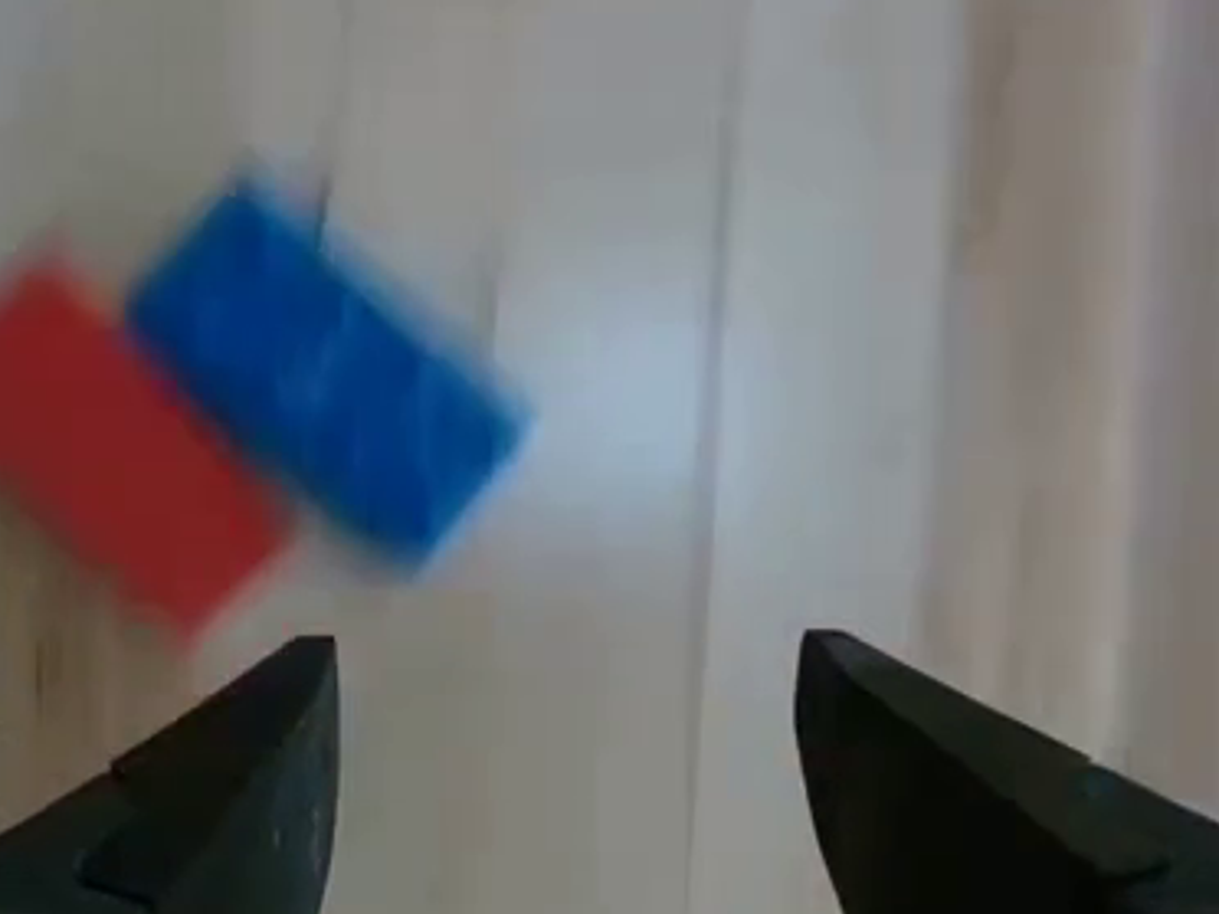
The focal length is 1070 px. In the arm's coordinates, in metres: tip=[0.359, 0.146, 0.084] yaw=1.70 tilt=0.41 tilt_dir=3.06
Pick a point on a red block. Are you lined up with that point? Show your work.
Red block: at (96, 489)
Spot straight below the gripper: (473, 623)
Error right in the picture ≈ -0.064 m
Error up in the picture ≈ 0.023 m
Picture right, in the arm's axes = (cos(yaw), sin(yaw)) = (cos(1.70), sin(1.70)) = (-0.129, 0.992)
Picture up, in the arm's axes = (-sin(yaw), cos(yaw)) = (-0.992, -0.129)
Move = error right × picture right + error up × picture up = -0.064 × (-0.129, 0.992) + 0.023 × (-0.992, -0.129) = (-0.015, -0.066) m
Goal = tip + move = (0.359, 0.146) + (-0.015, -0.066) = (0.344, 0.080) m
Distance to move = √((-0.015)² + (-0.066)²) = 0.068 m
Lined up (within 0.02 m)? 0.068 ≥ 0.02, so no
